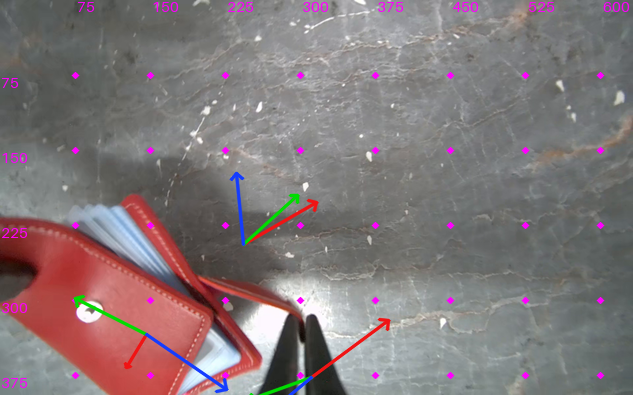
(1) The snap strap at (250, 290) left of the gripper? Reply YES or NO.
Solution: YES.
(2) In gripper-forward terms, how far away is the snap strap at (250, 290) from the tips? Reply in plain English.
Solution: 47 millimeters from the fingertips.
